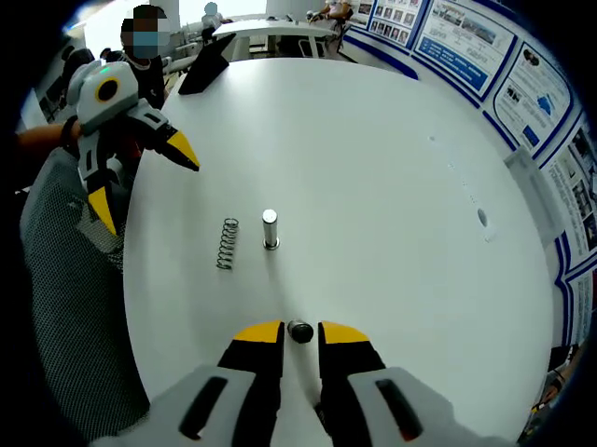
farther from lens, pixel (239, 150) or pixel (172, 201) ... pixel (239, 150)
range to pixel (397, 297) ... 7.6 inches
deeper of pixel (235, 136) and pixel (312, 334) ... pixel (235, 136)
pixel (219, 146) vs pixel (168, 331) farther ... pixel (219, 146)
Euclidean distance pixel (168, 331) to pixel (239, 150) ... 9.7 inches
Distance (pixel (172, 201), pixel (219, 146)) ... 4.2 inches
